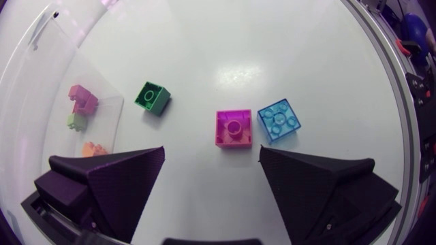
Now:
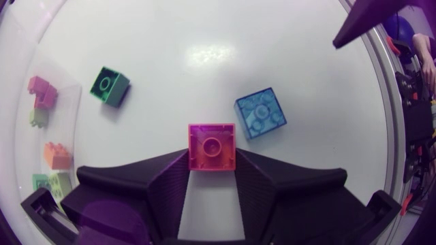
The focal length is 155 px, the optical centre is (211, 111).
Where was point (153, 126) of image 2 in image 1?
[190, 132]
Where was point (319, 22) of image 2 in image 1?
[331, 37]
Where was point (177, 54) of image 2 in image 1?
[210, 74]
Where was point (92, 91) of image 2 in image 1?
[136, 101]
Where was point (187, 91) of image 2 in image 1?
[219, 104]
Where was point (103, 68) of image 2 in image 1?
[147, 83]
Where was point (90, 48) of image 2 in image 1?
[131, 66]
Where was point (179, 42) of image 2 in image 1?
[211, 63]
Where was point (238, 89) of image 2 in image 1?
[260, 102]
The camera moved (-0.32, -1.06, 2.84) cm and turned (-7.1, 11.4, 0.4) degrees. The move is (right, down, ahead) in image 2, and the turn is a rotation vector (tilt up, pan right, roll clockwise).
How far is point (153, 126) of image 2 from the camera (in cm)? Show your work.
Same point in image 1: (190, 132)
Lens distortion: small
With the camera's turn undone = (190, 132) rotated by (7.1, -11.4, -0.4) degrees = (158, 113)
Parallax in y = 113 - 126 = -13 px
Pixels from centre = 113 - 111 = 2 px
Depth = (focal length * move down - pixels from centre * move ahead) / parallax = (155 * (-1.06) - 2 * 2.84) / (-13) = (-164.3 - 5.68) / (-13) = -169.98 / (-13) = 13.1 cm
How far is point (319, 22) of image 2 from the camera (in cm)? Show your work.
Same point in image 1: (331, 37)
Lens distortion: too large to triangulate
Depth ~ 15.3 cm
